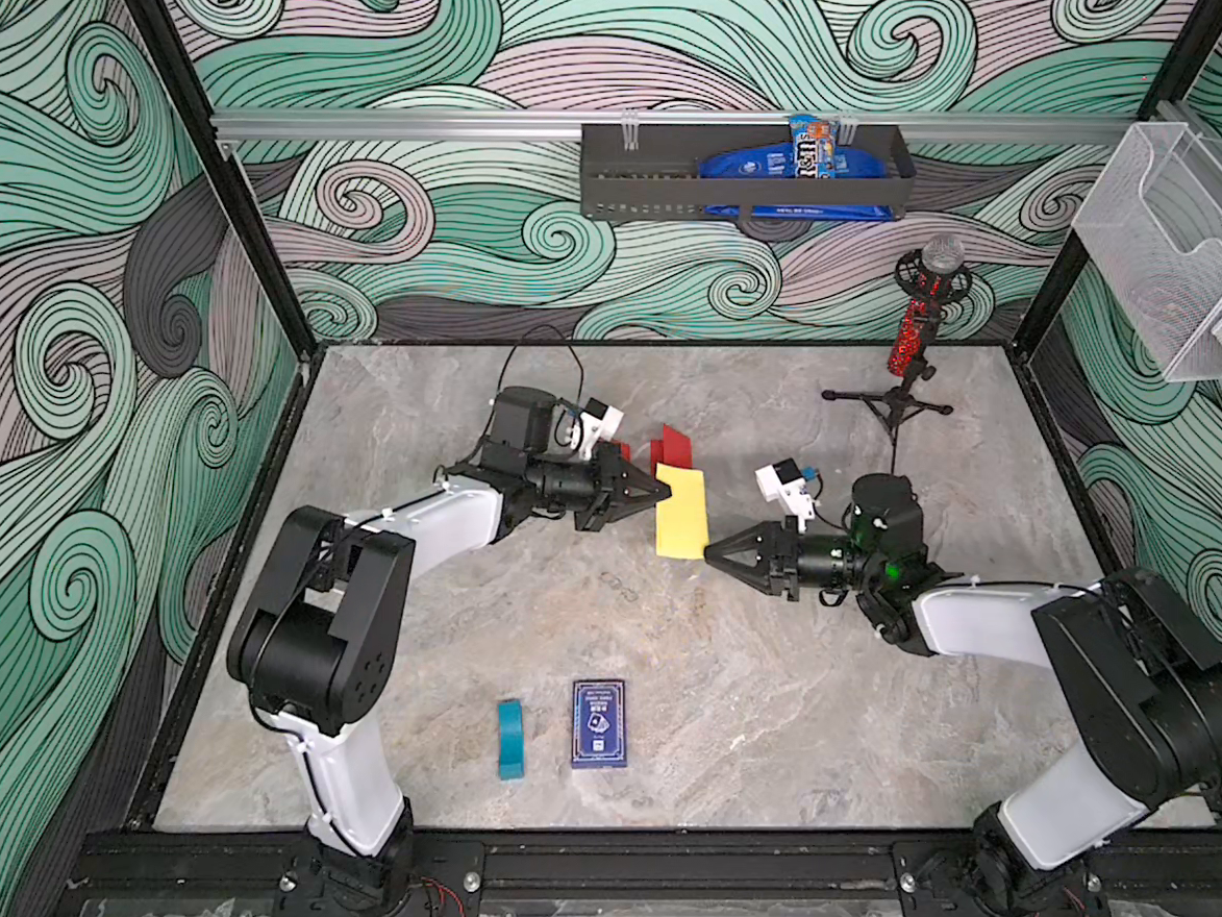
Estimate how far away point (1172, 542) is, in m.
0.951
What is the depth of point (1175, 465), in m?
0.942
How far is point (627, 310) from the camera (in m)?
1.212
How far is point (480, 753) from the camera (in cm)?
83.4
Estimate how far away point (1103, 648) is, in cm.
48.2
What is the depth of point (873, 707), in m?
0.866
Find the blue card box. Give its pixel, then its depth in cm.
(598, 709), 84.6 cm
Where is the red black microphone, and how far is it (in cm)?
(936, 274), 96.9 cm
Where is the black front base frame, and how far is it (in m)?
(204, 872), 0.767 m
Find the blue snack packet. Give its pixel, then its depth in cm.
(813, 149), 91.7 cm
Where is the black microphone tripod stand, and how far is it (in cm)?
(894, 406), 107.7 cm
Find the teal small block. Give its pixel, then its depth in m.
(509, 714), 0.840 m
